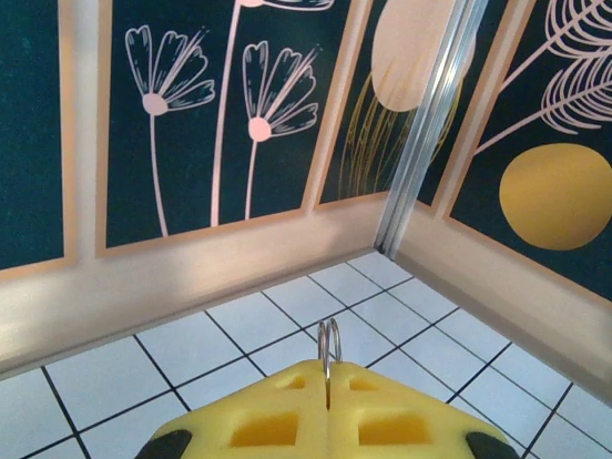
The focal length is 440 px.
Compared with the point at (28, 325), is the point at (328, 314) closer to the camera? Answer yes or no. No
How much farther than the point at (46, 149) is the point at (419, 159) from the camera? 17.4 inches
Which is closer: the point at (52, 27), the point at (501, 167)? The point at (52, 27)
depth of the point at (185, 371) 20.2 inches
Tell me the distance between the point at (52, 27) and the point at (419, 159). 25.5 inches
